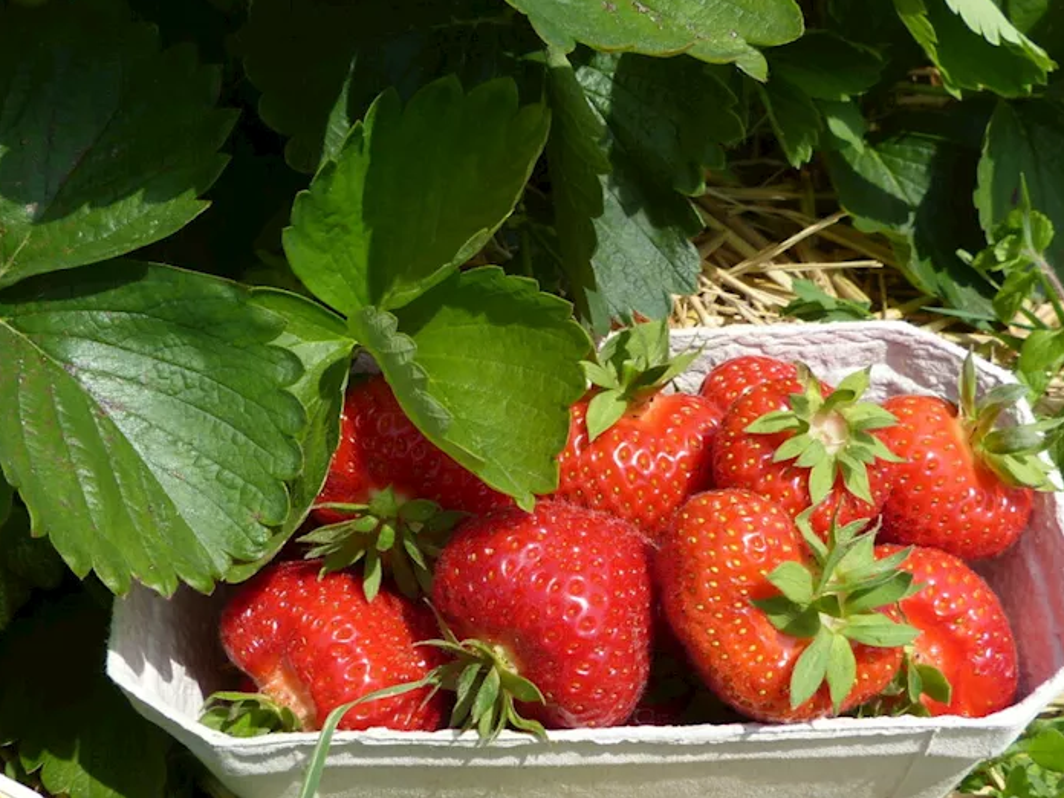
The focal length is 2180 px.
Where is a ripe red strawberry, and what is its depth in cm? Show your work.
Pixel: (778, 609)
Opposite edges: (665, 532), (890, 681)
Size in the image = √((890 - 665)² + (681 - 532)²) = 270 px
Physical size ≈ 4.9 cm
Depth = focal length · physical size / size in the image = 2180 · 4.9 / 270 = 39.6 cm
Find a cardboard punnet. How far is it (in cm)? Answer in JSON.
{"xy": [647, 762], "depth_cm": 41.1}
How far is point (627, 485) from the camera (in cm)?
42.9
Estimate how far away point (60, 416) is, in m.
0.40
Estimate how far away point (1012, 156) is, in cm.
52.8
